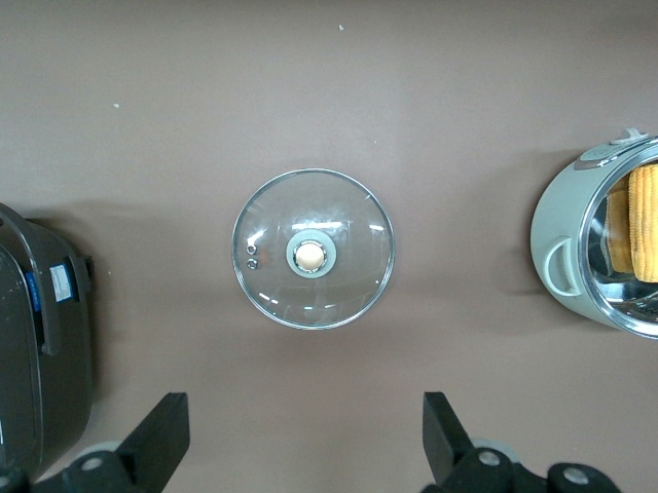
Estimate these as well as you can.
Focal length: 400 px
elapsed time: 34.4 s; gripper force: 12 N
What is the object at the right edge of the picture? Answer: It is a pale green cooking pot with a shiny metal inside.
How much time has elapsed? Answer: 34.4 s
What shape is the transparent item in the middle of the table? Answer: Round, like a disc
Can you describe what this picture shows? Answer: A clear glass lid lies on a plain tan surface between a dark appliance with a handle on the left and a pale green pot holding yellow corn on the right, with two black gripper fingers at the bottom.
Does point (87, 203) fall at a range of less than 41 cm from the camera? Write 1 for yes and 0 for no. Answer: 0
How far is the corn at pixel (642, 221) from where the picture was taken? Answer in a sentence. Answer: Its depth is about 51.0 cm.
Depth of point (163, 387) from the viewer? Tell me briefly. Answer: Looks like 61.8 cm.
